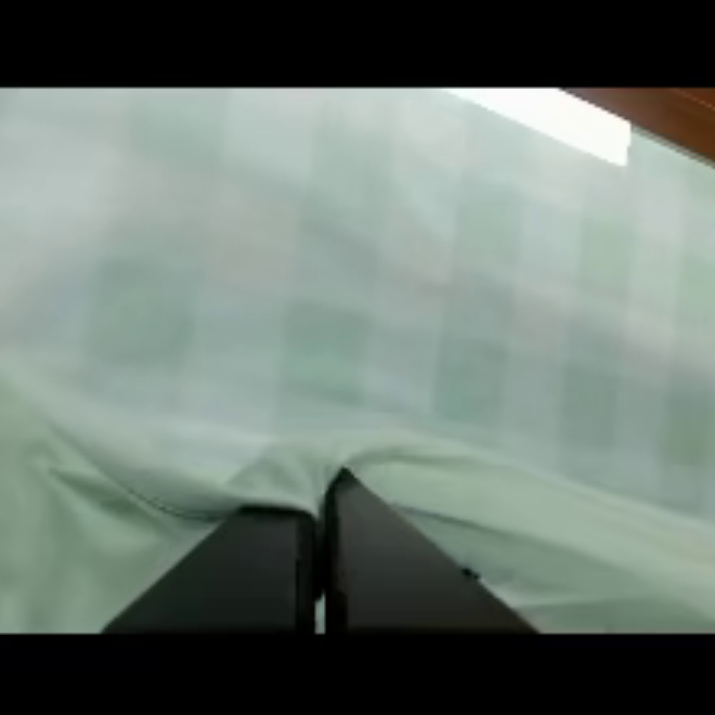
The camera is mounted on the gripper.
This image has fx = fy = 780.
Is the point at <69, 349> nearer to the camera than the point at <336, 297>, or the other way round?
Should be the point at <69, 349>.
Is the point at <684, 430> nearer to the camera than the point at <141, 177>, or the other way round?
Should be the point at <141, 177>.
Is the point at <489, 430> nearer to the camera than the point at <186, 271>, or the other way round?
Should be the point at <186, 271>.
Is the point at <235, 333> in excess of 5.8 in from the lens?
Yes.
